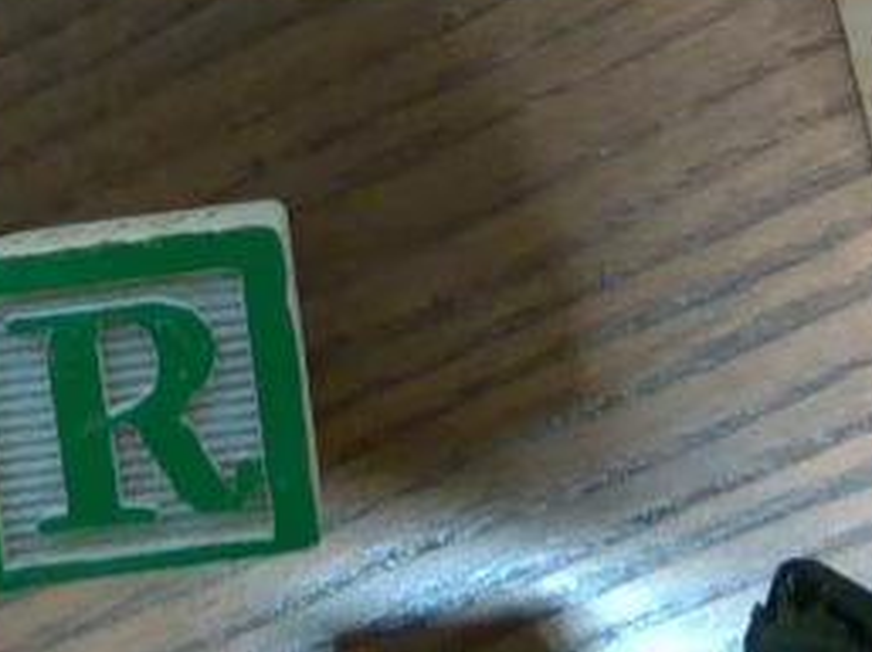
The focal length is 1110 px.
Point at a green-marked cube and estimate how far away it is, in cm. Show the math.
Position in the image: (113, 331)
Edge pixels: (99, 227), (144, 570)
Size in pixels = sqrt((144 - 99)**2 + (570 - 227)**2) = 346 px
Actual size ~ 2.8 cm
Depth = focal length * actual size / size in pixels = 1110 * 2.8 / 346 = 9.0 cm
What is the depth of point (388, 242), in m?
0.118
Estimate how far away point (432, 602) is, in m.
0.121
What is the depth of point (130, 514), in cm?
8.9
